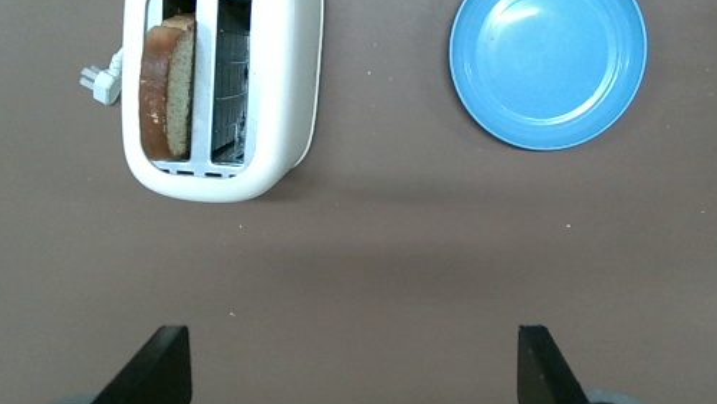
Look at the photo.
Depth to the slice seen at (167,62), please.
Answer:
Around 14.7 in.
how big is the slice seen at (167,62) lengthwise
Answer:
I'd say 4.0 in.
